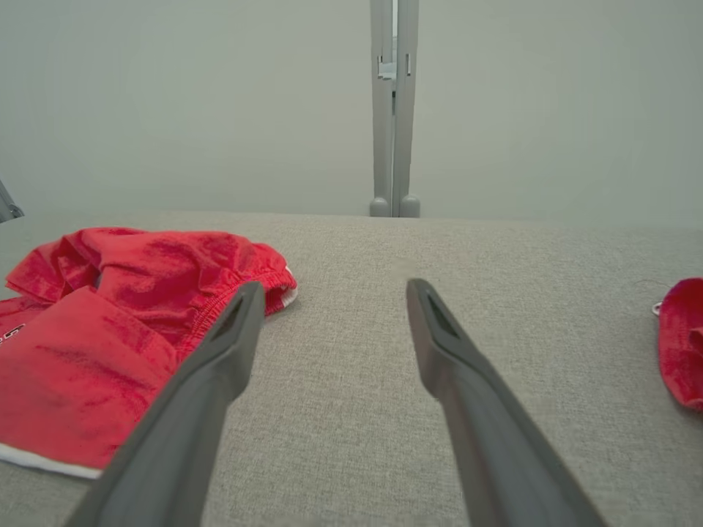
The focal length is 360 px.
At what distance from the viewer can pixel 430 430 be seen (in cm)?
20.0

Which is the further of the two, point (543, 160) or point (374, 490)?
point (543, 160)

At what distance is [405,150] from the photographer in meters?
0.668

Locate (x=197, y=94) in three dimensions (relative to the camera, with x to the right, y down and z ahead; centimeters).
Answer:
(-29.2, -32.2, 65.3)

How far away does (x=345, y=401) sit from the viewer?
0.704 feet

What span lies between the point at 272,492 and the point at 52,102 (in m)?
0.888

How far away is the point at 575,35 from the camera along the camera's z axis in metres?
0.553

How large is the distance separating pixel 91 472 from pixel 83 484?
11 millimetres

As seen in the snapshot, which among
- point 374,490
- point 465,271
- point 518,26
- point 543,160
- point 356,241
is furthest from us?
point 543,160

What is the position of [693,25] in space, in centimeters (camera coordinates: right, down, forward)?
(49.2, -34.3, 52.5)

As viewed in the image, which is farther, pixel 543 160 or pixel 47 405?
pixel 543 160

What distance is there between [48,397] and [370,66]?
62.5cm

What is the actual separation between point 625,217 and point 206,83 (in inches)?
31.67

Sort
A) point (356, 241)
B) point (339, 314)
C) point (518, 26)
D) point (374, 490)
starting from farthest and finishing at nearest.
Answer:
point (518, 26) > point (356, 241) > point (339, 314) > point (374, 490)

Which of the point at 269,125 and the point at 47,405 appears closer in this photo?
the point at 47,405

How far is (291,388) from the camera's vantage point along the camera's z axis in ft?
0.727

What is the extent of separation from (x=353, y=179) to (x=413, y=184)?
115 millimetres

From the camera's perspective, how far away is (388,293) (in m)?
0.293

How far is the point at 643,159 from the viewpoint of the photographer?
24.71 inches

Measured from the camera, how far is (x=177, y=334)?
238mm

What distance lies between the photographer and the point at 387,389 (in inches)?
8.70

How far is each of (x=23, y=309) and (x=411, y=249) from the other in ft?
1.180

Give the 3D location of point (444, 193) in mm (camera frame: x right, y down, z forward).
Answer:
(175, -133, 702)
